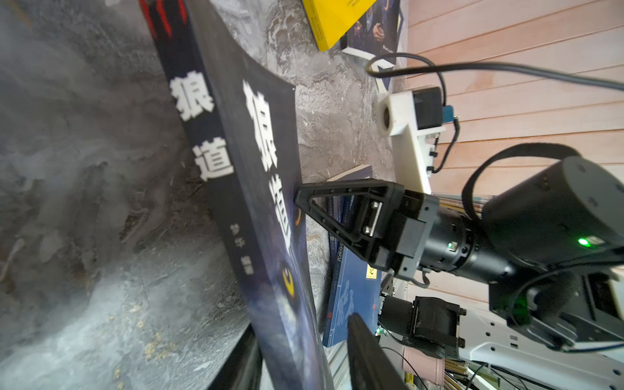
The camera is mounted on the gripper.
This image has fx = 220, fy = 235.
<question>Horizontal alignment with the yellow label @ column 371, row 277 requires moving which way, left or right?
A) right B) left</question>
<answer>A) right</answer>
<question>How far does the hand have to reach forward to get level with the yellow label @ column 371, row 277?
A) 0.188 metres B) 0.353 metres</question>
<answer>A) 0.188 metres</answer>
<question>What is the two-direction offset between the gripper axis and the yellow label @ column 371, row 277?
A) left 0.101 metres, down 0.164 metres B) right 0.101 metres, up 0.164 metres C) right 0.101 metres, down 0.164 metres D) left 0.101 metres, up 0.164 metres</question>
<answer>C) right 0.101 metres, down 0.164 metres</answer>
